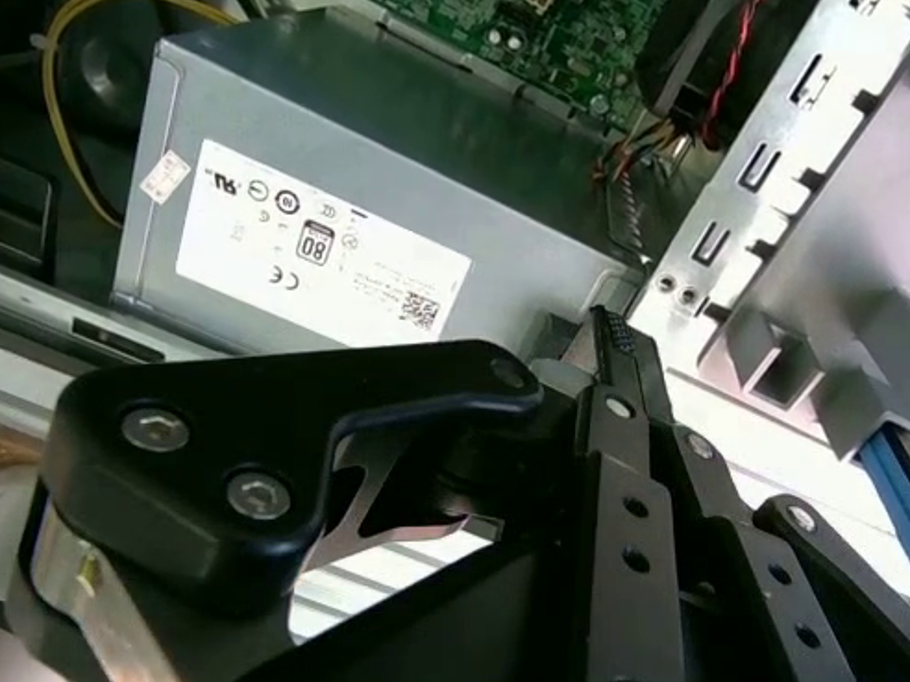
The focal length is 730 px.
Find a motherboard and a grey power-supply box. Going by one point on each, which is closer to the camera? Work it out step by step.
Motherboard: pixel (566, 28), depth: about 30.0 cm
Grey power-supply box: pixel (341, 187), depth: about 19.8 cm
Comparison: 19.8 < 30.0
Closer: grey power-supply box
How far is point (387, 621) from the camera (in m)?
0.07
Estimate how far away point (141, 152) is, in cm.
19.5
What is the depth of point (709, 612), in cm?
9.0
